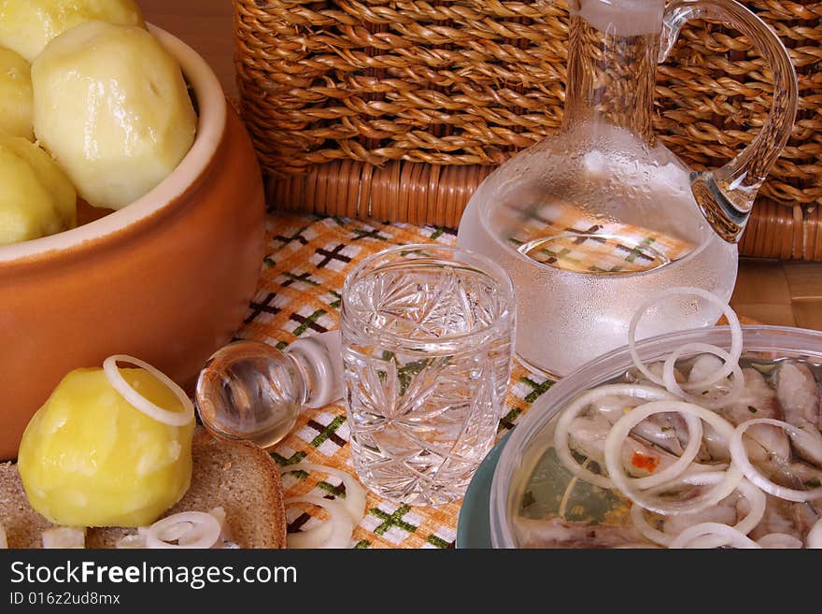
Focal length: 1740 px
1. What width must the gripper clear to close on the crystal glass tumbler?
Roughly 4.7 centimetres.
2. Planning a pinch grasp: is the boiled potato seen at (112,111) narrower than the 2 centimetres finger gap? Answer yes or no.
No.
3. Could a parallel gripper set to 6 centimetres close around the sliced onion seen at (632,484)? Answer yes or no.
Yes.
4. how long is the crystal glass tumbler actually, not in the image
Looks like 7.5 centimetres.
